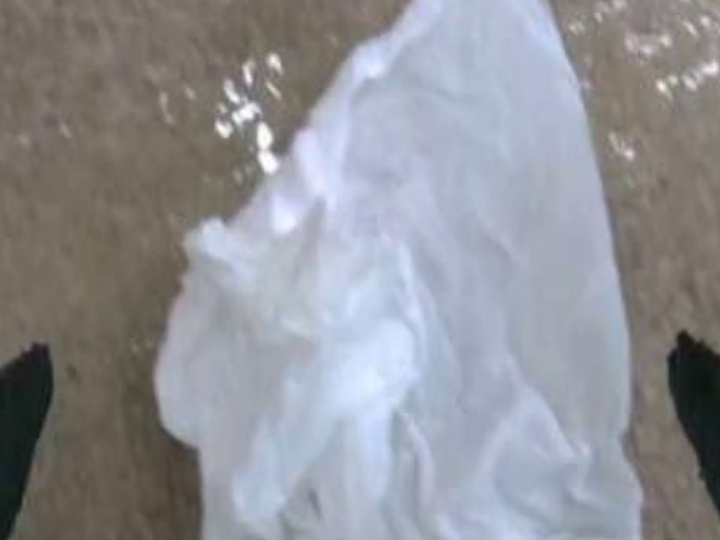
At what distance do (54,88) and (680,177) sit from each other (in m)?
0.134

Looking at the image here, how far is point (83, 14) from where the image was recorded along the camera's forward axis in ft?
0.530

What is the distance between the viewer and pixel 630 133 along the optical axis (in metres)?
0.173

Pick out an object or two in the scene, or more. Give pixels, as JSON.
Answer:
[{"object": "white tissue wad", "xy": [414, 437]}]

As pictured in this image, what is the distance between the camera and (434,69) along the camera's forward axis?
0.510ft

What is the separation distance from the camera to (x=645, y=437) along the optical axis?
160mm

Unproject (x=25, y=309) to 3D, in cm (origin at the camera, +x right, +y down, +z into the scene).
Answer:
(-6.7, 0.6, 14.8)

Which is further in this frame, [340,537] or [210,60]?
[210,60]

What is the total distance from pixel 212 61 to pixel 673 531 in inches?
4.74

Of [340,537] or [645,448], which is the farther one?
[645,448]

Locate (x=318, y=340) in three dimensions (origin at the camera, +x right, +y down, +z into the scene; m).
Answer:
(-0.007, 0.009, 0.132)

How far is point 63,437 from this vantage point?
14.4 centimetres

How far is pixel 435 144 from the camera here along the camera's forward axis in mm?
151

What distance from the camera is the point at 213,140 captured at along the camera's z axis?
160mm

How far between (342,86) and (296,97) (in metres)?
0.013

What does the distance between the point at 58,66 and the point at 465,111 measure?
0.084 meters

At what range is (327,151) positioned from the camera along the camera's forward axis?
0.151 m

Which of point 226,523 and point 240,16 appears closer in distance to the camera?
point 226,523
